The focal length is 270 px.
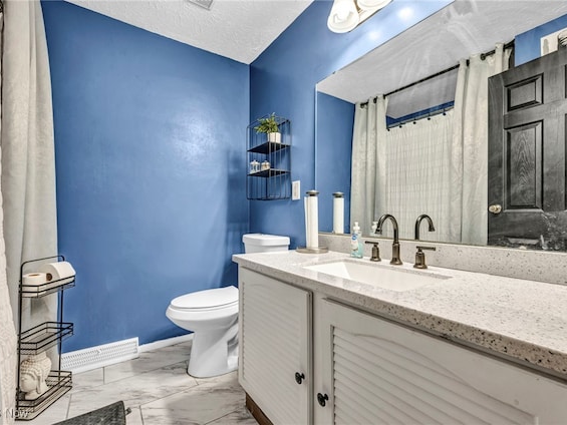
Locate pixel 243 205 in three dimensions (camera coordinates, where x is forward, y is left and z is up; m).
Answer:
(2.56, 0.37, 0.06)

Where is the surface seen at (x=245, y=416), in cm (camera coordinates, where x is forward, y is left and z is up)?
(141, 19, -105)

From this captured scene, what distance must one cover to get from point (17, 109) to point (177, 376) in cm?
178

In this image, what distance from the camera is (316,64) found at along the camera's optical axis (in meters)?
1.80

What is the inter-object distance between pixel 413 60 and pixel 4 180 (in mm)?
2162

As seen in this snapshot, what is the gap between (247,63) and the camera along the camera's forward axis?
2.57 metres

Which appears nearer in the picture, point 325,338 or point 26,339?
point 325,338

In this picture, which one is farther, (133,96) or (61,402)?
(133,96)

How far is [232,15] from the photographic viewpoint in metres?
1.96

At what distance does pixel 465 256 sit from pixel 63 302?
7.61 ft

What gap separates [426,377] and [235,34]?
2.45 metres

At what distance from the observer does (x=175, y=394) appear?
1.59 metres

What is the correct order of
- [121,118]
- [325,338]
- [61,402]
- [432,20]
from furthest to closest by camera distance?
[121,118] → [61,402] → [432,20] → [325,338]

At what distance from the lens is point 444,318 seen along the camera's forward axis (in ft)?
1.70

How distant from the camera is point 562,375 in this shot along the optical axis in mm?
406

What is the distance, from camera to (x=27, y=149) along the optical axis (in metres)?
1.60

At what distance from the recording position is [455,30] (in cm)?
110

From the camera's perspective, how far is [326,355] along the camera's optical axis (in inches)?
33.4

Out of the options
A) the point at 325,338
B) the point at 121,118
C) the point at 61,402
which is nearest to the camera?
the point at 325,338

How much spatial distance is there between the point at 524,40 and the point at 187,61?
7.34 feet

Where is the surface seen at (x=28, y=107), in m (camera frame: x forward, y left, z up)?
(1.61, 1.44, 0.59)

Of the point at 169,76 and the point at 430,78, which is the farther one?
the point at 169,76

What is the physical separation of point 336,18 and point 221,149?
1369 millimetres
